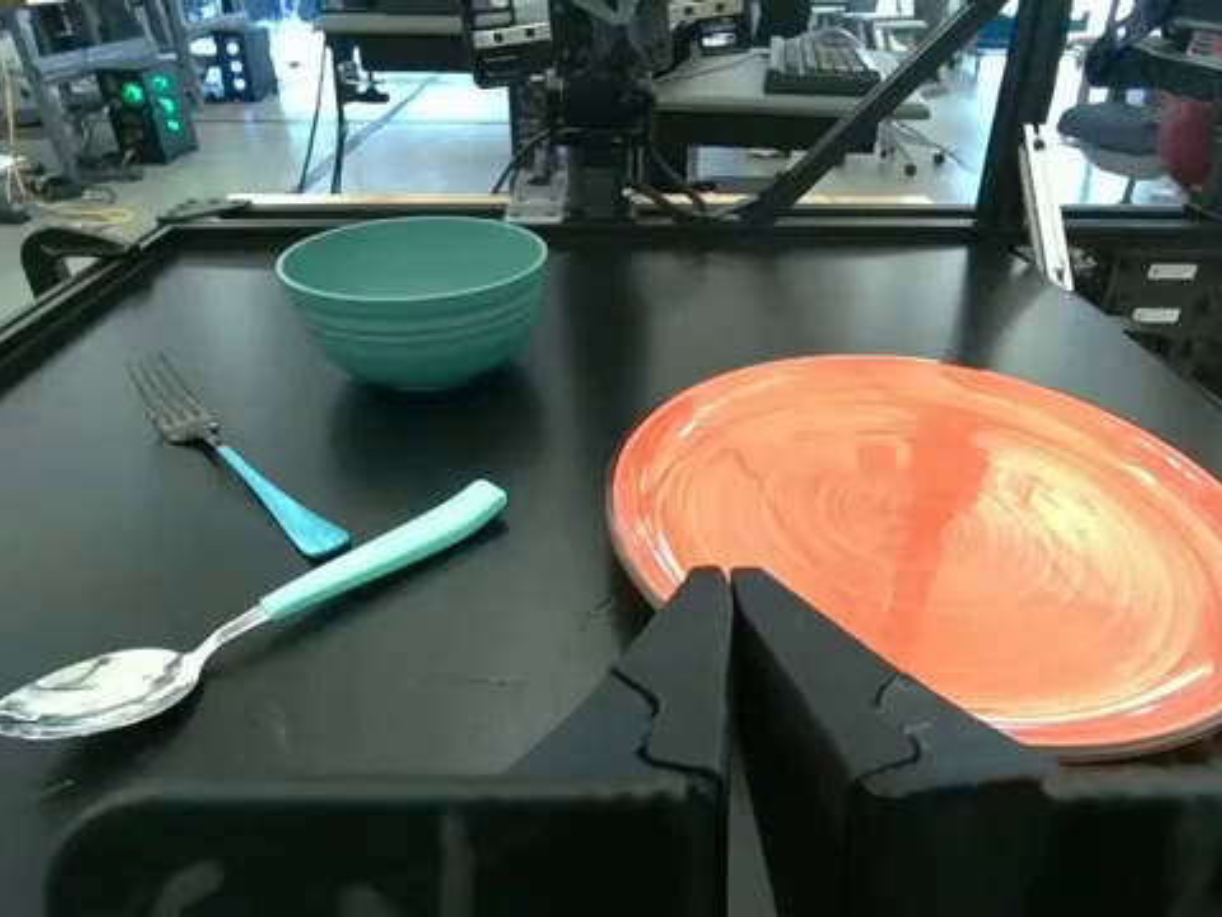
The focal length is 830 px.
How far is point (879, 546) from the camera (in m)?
0.35
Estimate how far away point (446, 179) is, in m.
3.14
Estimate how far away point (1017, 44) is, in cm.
65.6
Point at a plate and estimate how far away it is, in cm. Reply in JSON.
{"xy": [1004, 536], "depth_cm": 35.4}
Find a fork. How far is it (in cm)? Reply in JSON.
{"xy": [179, 416], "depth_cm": 45.1}
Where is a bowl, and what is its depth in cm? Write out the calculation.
Position in the image: (423, 317)
Edge pixels: (296, 304), (538, 304)
Apparent size = 538 - 296 = 242 px
Physical size ≈ 12.7 cm
Distance = focal length · physical size / apparent size = 830 · 12.7 / 242 = 43.6 cm
